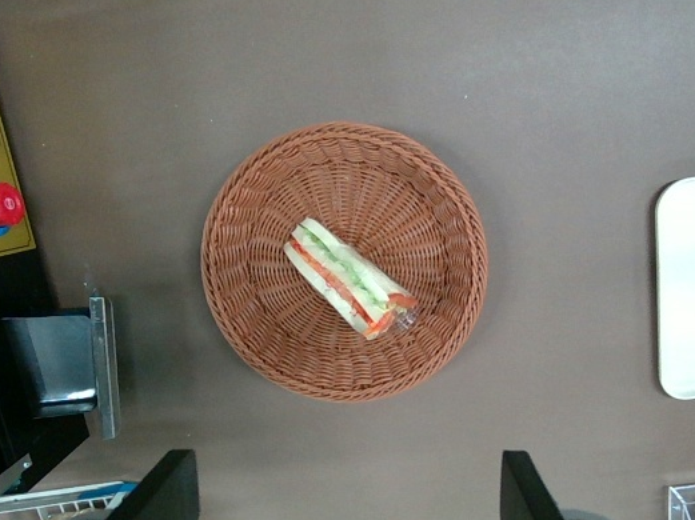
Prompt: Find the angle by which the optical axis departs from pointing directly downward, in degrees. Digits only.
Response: 13

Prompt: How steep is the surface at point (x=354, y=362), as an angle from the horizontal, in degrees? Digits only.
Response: 40

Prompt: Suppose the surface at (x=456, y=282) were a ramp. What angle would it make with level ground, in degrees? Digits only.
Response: 59

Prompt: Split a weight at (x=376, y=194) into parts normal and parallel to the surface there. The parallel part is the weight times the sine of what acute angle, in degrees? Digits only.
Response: 4

